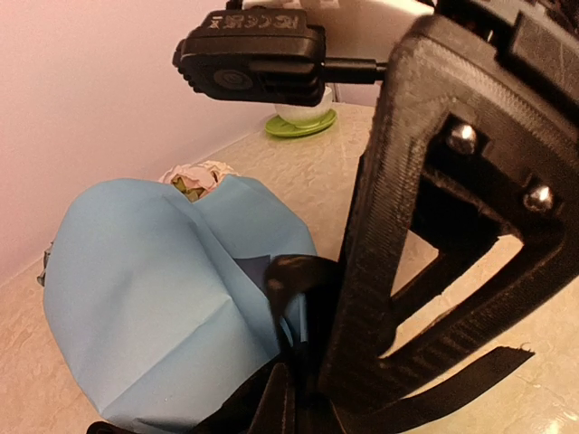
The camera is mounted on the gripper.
Question: The spot at pixel [382, 285] is how far from the camera? Use centimetres. Leave out the unit.
Answer: 6.8

Question: Which of the two, the spot at pixel [181, 212] or the spot at pixel [462, 164], is further from the camera?
Answer: spot at pixel [181, 212]

Question: Please tell me the depth of the spot at pixel [389, 362] as seen from the camera. Use centimetres. Leave out the unit.
Answer: 7.1

Question: Camera-to-spot at pixel [355, 315] range? Use centimetres. Leave out the unit.
Answer: 7.0

Question: please estimate depth for the spot at pixel [461, 106]
Use centimetres. Leave out the unit.
Answer: 5.4

